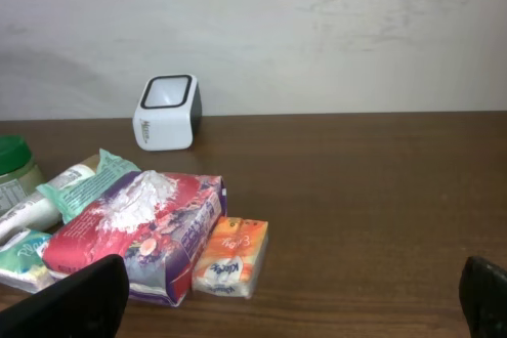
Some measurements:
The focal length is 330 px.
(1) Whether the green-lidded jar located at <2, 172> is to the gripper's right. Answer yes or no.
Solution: no
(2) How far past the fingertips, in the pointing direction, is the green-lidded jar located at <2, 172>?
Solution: 0.249 metres
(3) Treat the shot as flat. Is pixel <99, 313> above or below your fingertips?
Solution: below
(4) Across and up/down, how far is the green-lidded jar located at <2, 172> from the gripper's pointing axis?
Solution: left: 0.322 metres, down: 0.101 metres
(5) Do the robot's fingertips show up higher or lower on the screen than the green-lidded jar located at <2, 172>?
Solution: lower
